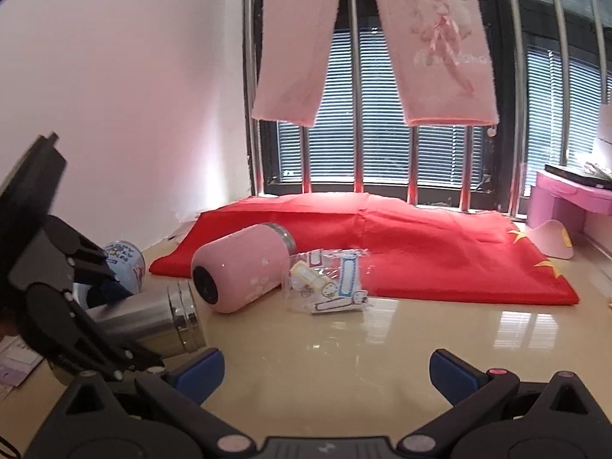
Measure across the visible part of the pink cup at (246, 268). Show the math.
True size ≈ 8.1 cm
Edge pixels: (230, 234), (260, 296)
Apparent size = √((260 - 230)² + (296 - 234)²) = 69 px
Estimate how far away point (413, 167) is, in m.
0.701
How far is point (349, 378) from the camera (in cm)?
25.9
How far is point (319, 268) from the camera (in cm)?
32.3
